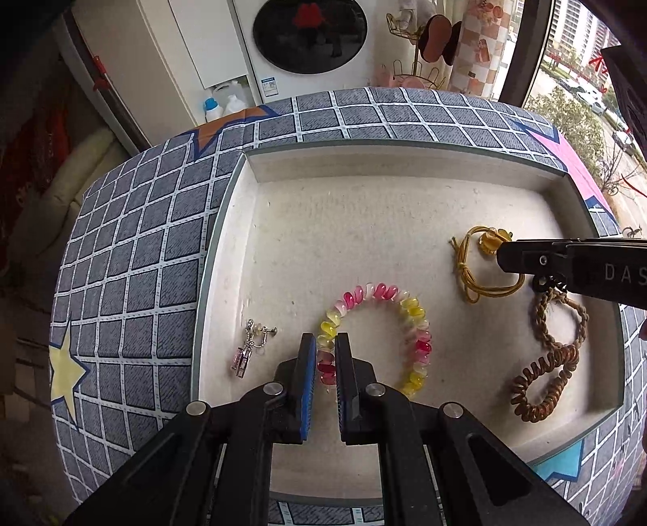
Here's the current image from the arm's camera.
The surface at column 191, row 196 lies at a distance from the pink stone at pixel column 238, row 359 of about 15.7 cm.
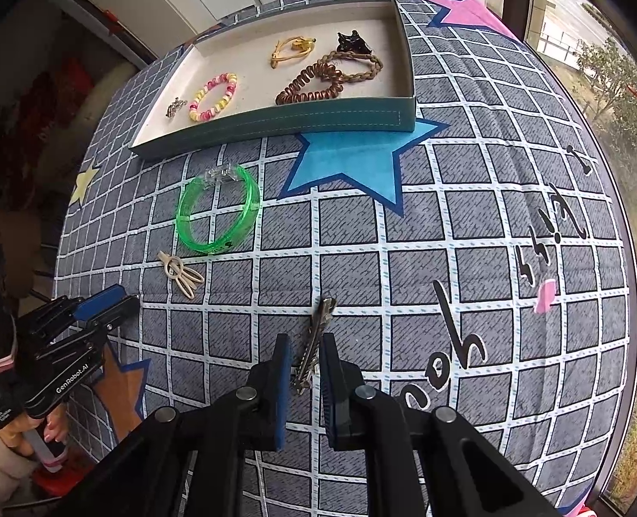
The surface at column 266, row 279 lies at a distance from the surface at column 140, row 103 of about 42.2 cm.
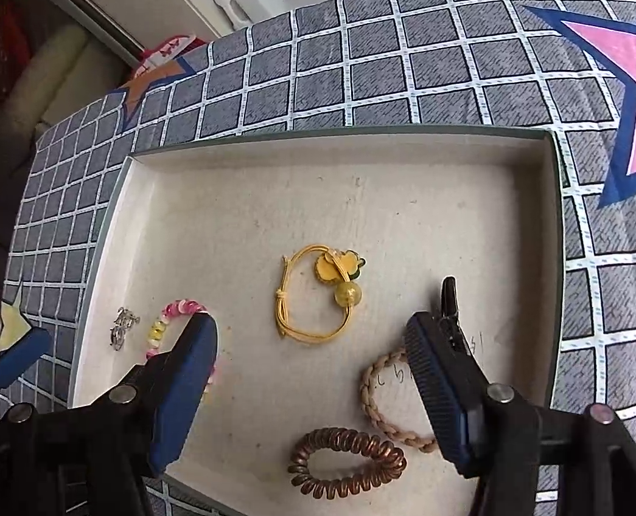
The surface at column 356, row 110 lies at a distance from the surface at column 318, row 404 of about 18.0 cm.
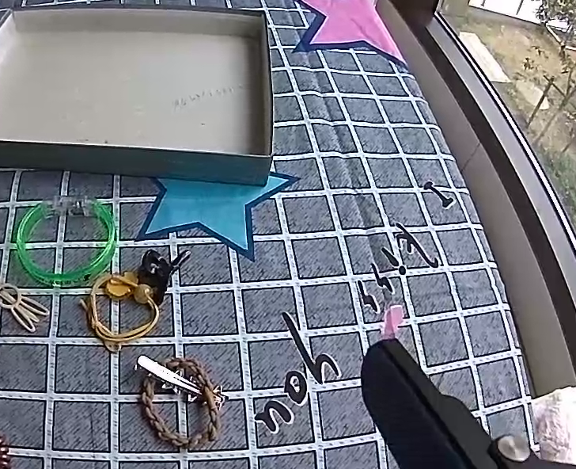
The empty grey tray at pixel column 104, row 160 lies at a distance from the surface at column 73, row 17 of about 22.4 cm.
